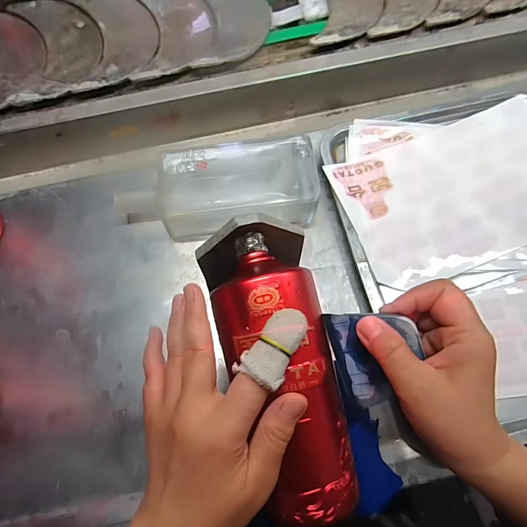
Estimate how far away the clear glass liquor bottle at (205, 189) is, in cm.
40.4
